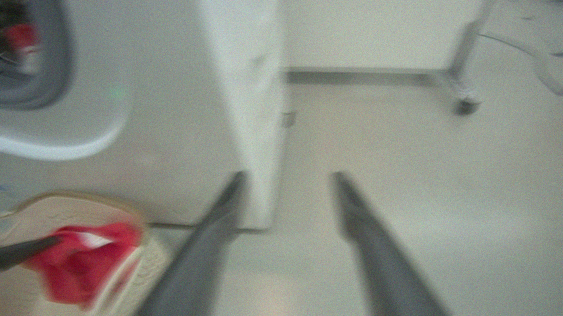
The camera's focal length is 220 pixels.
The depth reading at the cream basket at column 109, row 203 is 0.370 metres.
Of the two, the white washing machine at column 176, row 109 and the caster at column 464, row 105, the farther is the caster.
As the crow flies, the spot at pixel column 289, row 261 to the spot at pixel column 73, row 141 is 0.408 metres.
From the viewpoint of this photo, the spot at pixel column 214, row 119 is 0.247 metres away.
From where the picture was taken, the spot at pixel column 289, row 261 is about 0.417 metres away.
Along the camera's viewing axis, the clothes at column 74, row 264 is 0.332 metres out.
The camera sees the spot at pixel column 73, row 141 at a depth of 0.312 metres.
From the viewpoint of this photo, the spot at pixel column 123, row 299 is 0.281 metres away.
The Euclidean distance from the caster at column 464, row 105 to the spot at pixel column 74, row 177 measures 1.012 metres.
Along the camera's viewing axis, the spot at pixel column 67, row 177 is 0.355 metres out.
